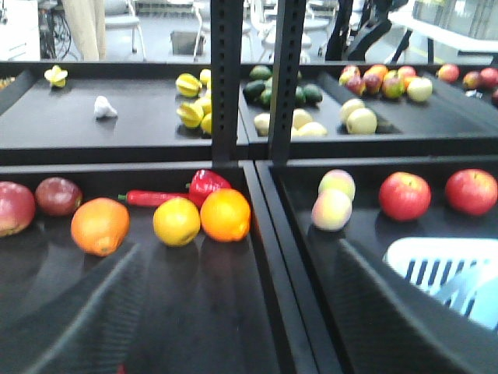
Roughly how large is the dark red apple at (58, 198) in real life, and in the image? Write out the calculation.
True size ≈ 7.6 cm
Opposite edges: (58, 177), (58, 216)
Size in pixels = 216 - 177 = 39 px
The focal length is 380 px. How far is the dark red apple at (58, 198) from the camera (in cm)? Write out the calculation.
Depth = focal length * true size / size in pixels = 380 * 7.6 / 39 = 74.1 cm
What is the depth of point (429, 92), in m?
1.399
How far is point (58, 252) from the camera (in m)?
0.685
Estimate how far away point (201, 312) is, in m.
0.586
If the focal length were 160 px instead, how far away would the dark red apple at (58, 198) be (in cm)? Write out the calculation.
Depth = focal length * true size / size in pixels = 160 * 7.6 / 39 = 31.2 cm
